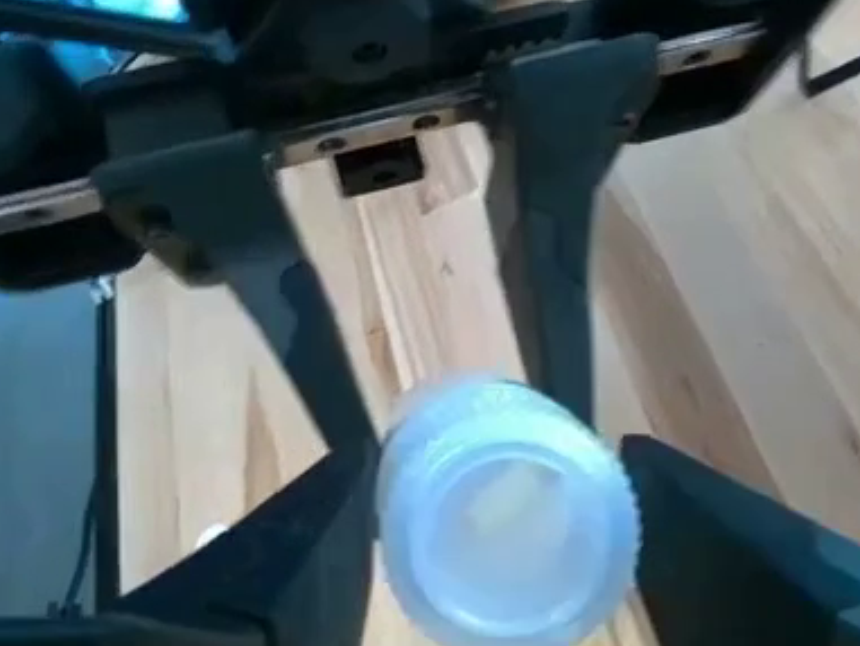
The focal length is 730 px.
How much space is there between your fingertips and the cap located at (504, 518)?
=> 1.2 cm
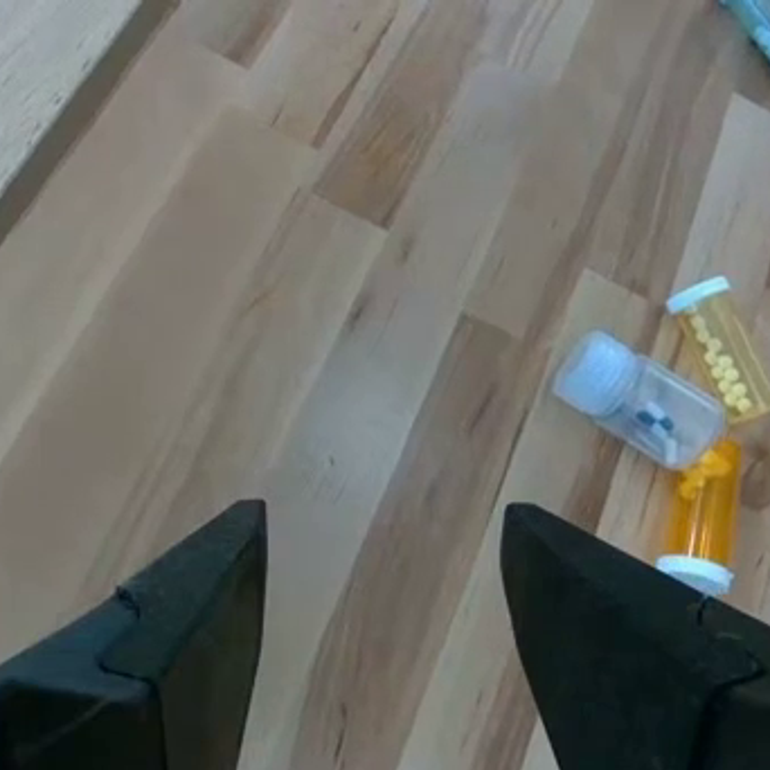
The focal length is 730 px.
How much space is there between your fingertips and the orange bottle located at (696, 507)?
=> 23.9 cm
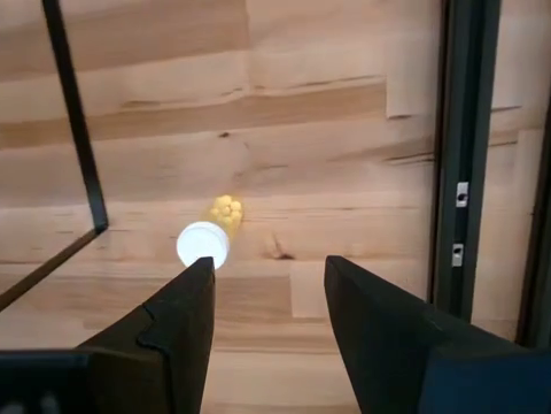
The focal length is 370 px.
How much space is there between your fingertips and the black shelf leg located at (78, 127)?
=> 19.8 cm
